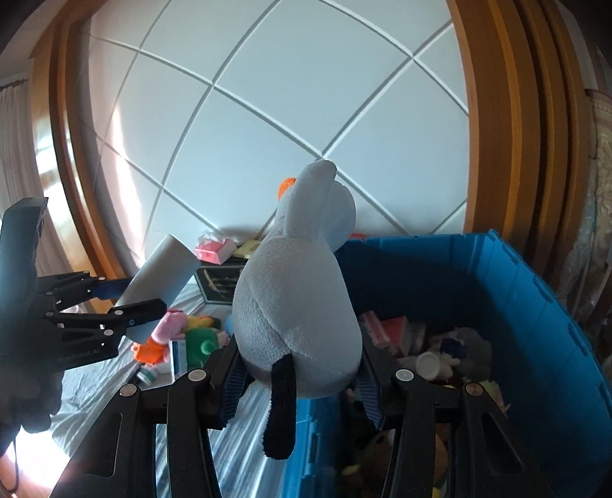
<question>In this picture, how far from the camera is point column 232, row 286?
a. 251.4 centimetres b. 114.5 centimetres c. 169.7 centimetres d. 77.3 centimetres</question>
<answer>d.</answer>
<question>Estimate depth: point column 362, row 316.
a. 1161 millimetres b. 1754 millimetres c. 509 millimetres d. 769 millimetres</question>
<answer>c.</answer>
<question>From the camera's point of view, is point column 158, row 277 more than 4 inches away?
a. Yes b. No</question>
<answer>a.</answer>
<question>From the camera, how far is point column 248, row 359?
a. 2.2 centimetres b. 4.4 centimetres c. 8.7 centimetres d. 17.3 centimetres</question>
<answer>c.</answer>
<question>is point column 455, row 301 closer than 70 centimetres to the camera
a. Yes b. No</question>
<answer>a.</answer>
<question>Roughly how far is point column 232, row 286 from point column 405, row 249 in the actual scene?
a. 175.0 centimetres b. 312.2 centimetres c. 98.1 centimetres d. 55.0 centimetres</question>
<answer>d.</answer>
